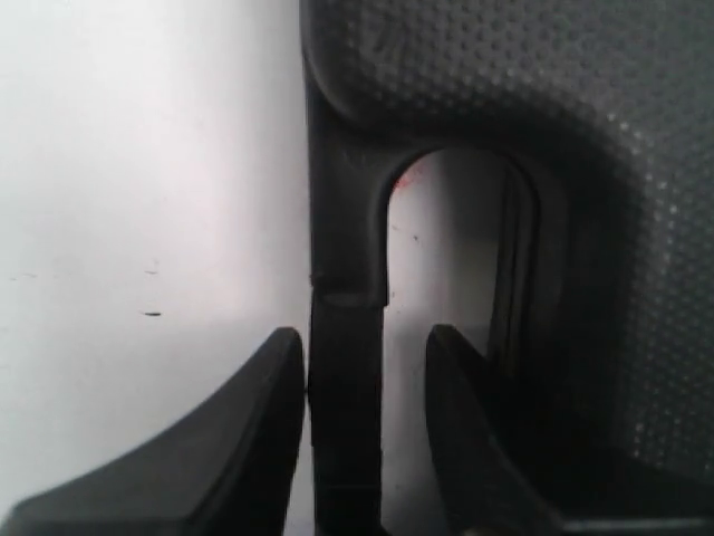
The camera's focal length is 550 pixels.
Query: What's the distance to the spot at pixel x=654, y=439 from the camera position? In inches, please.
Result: 3.3
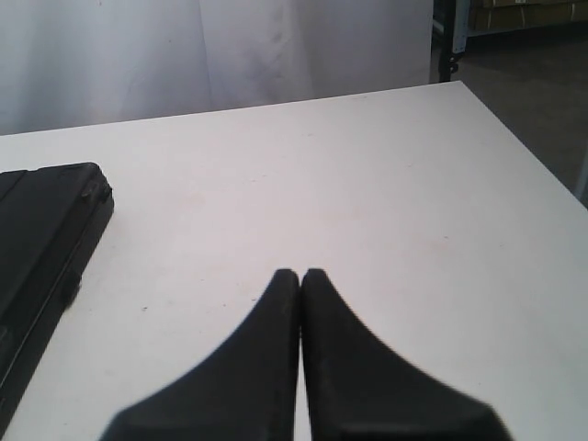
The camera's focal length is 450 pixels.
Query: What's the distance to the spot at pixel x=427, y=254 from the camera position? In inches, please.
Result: 15.0
